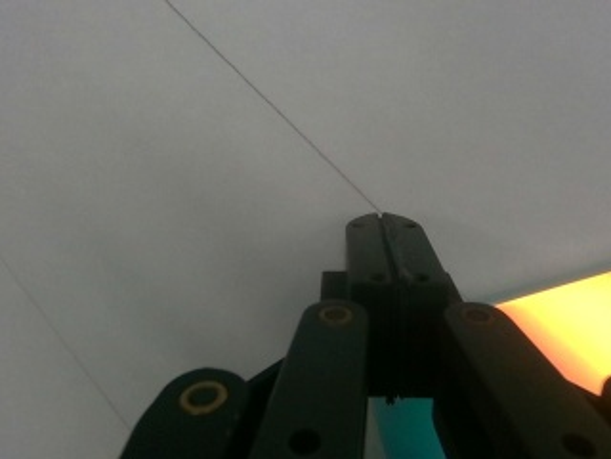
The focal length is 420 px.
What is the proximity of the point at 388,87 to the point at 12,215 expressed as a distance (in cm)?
12.2

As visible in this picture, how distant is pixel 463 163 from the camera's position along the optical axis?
109 millimetres

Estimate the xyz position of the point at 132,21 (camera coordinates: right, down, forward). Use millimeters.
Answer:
(-54, -66, 136)

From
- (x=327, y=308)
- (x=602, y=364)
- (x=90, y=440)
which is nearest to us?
(x=327, y=308)

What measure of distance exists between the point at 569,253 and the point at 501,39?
6.2 centimetres

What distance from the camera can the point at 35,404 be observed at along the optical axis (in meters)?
0.13

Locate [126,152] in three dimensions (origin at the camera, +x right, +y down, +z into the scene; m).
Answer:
(-0.054, -0.024, 0.131)

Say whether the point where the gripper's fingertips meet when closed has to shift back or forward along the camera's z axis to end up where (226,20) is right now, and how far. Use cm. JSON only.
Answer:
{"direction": "forward", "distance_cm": 1.8}

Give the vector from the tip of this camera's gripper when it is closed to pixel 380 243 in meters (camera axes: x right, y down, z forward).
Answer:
(-0.003, -0.003, -0.026)

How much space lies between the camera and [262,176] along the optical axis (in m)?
0.12

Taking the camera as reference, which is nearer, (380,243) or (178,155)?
(380,243)

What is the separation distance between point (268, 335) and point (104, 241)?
2.27 inches

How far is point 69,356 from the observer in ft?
0.42

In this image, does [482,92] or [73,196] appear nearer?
[482,92]

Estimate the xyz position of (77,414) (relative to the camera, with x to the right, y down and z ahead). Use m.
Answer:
(-0.065, 0.053, 0.125)

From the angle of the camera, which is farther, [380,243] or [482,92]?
[482,92]

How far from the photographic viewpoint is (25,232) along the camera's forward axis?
0.444 ft

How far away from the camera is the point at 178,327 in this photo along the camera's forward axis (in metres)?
0.12

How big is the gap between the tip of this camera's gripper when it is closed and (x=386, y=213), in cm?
1.1

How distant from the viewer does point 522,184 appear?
0.10 m

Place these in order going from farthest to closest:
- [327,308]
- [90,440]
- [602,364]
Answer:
[90,440] > [602,364] > [327,308]

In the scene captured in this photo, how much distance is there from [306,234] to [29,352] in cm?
9.0

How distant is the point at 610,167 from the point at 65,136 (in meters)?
0.16

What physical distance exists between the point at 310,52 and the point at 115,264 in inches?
3.34

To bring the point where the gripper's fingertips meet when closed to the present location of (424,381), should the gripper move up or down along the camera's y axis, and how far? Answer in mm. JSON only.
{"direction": "down", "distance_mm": 22}

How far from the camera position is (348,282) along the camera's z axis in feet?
0.26

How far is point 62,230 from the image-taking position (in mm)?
133
